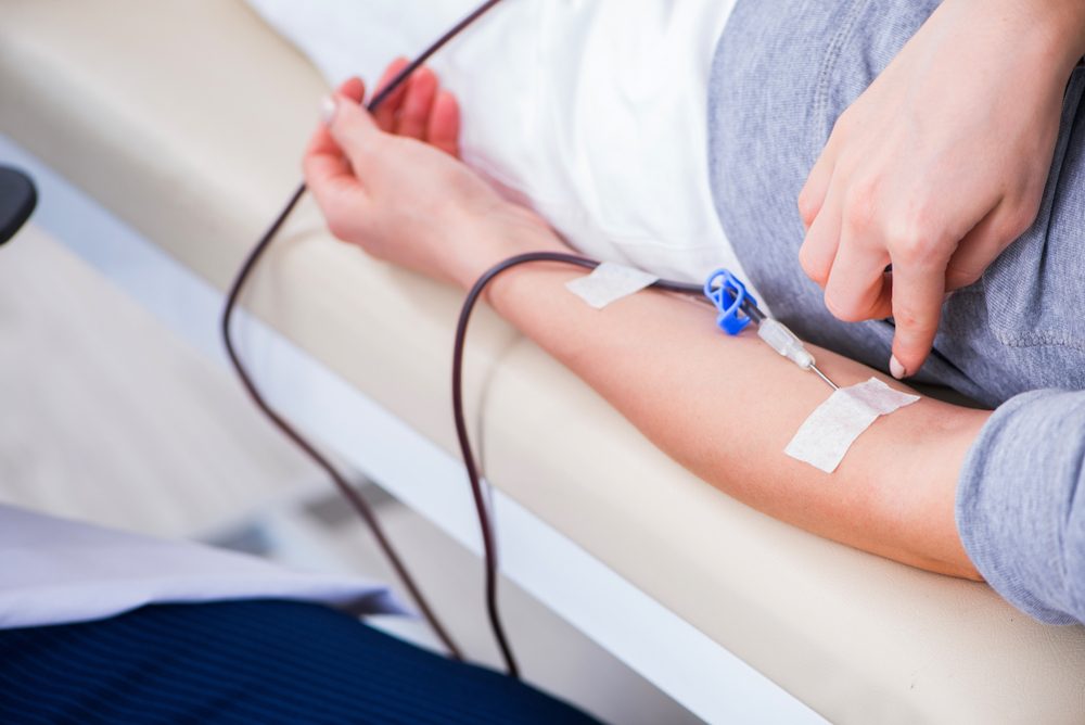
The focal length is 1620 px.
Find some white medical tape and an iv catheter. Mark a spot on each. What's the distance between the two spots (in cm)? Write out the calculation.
White medical tape: pixel (844, 422), depth ≈ 66.9 cm
Iv catheter: pixel (750, 314), depth ≈ 71.9 cm
Gap across the image ≈ 5.7 cm
Depth gap = 71.9 - 66.9 = 5.0 cm
Total distance = √(gap across the image² + depth gap²) = √(5.7² + 5.0²) = 7.6 cm
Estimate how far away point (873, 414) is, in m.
0.670
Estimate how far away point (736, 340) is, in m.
0.718
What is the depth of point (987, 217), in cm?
64.1
